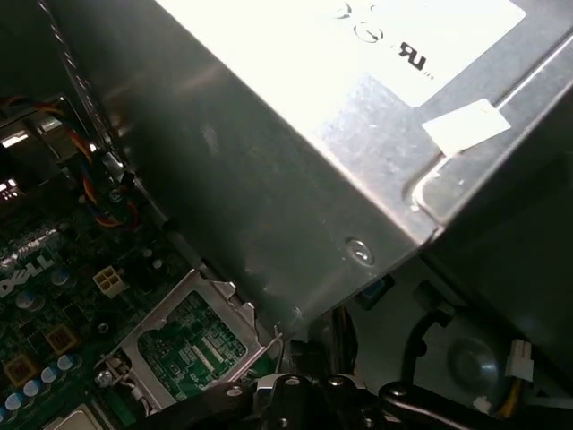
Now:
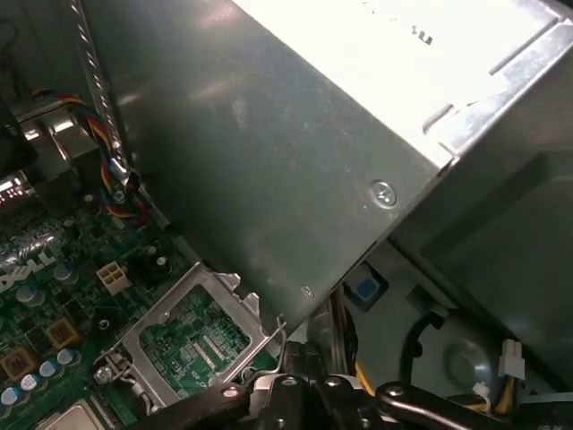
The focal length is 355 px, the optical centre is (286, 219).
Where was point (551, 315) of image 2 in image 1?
[565, 321]
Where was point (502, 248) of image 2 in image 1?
[514, 251]
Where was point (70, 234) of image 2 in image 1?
[66, 236]
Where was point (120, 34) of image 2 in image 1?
[89, 39]
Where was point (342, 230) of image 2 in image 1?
[323, 272]
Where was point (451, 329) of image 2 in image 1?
[458, 327]
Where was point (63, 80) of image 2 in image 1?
[45, 79]
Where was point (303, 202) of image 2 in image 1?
[284, 237]
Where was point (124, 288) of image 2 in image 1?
[123, 291]
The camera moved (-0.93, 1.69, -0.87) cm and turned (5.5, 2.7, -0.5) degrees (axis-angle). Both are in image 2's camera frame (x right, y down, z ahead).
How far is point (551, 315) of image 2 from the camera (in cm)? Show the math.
In image 1: (565, 321)
Lens distortion: small
Without the rotation = (565, 321) rotated by (-5.5, -2.7, 0.5) degrees = (546, 357)
Parallax in y = 357 - 315 = 42 px
Pixels from centre = 357 - 219 = 138 px
Depth = (focal length * move down - pixels from centre * move ahead) / parallax = (355 * 1.69 - 138 * (-0.87)) / 42 = (599.95 - (-120.06)) / 42 = 720.01 / 42 = 17.1 cm
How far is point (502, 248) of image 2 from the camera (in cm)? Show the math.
In image 1: (514, 251)
Lens distortion: small
Without the rotation = (514, 251) rotated by (-5.5, -2.7, 0.5) degrees = (493, 286)
Parallax in y = 286 - 248 = 38 px
Pixels from centre = 286 - 219 = 67 px
Depth = (focal length * move down - pixels from centre * move ahead) / parallax = (355 * 1.69 - 67 * (-0.87)) / 38 = (599.95 - (-58.29)) / 38 = 658.24 / 38 = 17.3 cm
